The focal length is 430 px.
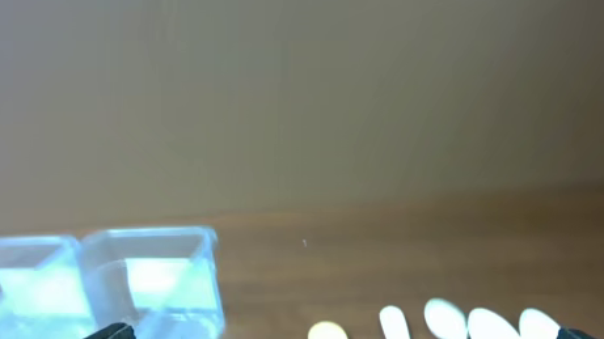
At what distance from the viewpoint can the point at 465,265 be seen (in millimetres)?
450

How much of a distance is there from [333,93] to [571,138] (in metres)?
0.344

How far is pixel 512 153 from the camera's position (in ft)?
1.909

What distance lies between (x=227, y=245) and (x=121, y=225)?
20.7 cm

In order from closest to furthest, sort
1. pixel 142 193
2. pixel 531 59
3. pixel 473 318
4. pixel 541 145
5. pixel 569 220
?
pixel 473 318 → pixel 569 220 → pixel 531 59 → pixel 541 145 → pixel 142 193

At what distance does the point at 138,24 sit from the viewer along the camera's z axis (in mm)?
561

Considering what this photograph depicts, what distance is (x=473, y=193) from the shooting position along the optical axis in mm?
606

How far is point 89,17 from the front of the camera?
56.3 centimetres

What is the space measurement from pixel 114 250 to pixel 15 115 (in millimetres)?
330

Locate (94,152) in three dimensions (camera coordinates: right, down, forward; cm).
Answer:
(-29.1, -2.3, 63.5)

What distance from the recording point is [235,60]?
56.6 centimetres

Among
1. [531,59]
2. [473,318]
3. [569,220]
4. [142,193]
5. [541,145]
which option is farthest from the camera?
[142,193]

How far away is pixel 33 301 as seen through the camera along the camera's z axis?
37.6cm

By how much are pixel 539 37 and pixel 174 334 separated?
1.806 ft

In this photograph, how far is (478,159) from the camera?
0.586m

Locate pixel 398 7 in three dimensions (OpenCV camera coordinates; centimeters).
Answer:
(12.0, -19.9, 52.2)

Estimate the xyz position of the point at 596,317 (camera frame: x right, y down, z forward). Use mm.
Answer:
(263, 132, 347)

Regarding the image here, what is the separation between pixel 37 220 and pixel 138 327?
50.0cm

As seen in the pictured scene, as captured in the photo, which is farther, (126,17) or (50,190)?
(50,190)

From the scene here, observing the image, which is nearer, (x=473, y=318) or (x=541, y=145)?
(x=473, y=318)

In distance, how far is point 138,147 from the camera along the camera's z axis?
62.6cm

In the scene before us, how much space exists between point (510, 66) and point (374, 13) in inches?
7.61

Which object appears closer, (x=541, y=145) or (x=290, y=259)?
(x=290, y=259)
